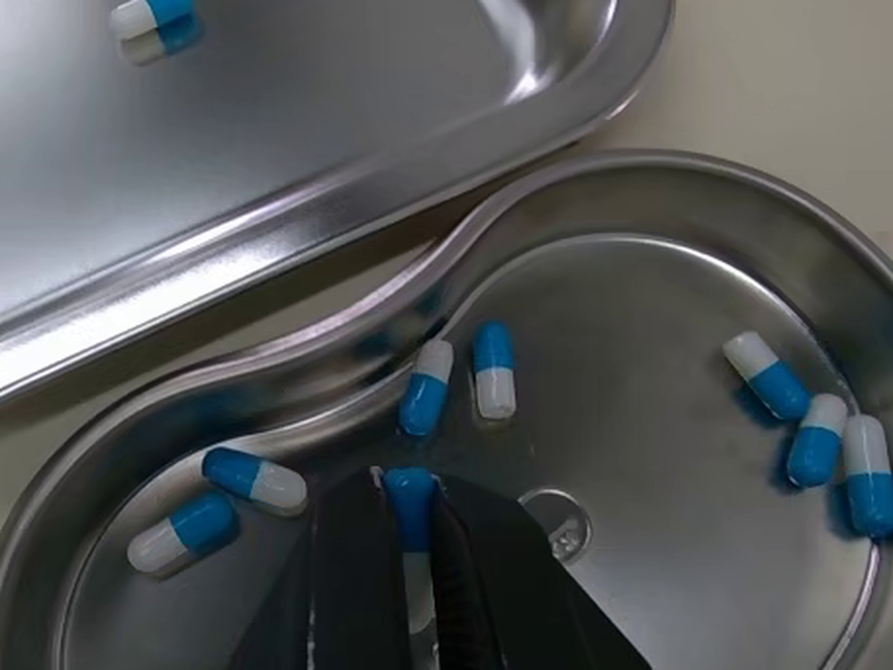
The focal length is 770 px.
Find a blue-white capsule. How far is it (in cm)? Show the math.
Position in the image: (752, 357)
Opposite edges: (735, 338), (802, 416)
Size in pixels = √((802 - 735)² + (416 - 338)²) = 103 px
Actual size ≈ 2.0 cm
Depth = focal length · actual size / size in pixels = 770 · 2.0 / 103 = 15.0 cm
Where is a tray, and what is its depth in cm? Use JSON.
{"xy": [47, 200], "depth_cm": 17.1}
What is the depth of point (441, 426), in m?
0.153
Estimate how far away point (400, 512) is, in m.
0.112
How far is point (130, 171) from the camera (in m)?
0.173
